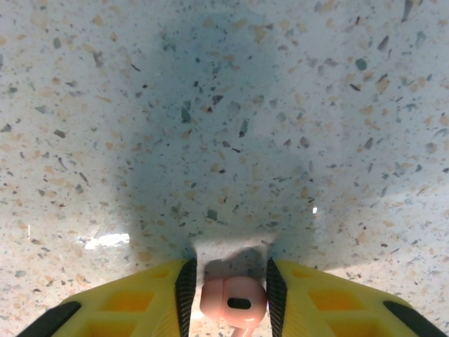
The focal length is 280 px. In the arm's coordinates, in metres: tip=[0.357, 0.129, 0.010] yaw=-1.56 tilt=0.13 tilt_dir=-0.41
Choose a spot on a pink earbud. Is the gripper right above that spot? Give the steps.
Pink earbud: pixel (236, 298)
Where the gripper would land: (229, 273)
Offset right in the image: about 0.002 m
Offset up in the image: about -0.003 m
Image right, in the arm's axes = (cos(yaw), sin(yaw)) = (cos(-1.56), sin(-1.56)) = (0.011, -1.000)
Image up, in the arm's axes = (-sin(yaw), cos(yaw)) = (1.000, 0.011)
Move = offset right * image right + offset up * image up = 0.002 * (0.011, -1.000) + (-0.003) * (1.000, 0.011) = (-0.003, -0.002) m
New position = tip + move = (0.357, 0.129) + (-0.003, -0.002) = (0.354, 0.127) m
Distance to move = sqrt((-0.003)^2 + (-0.002)^2) = 0.004 m
Lined up (within 0.02 m)? 0.004 < 0.02, so yes
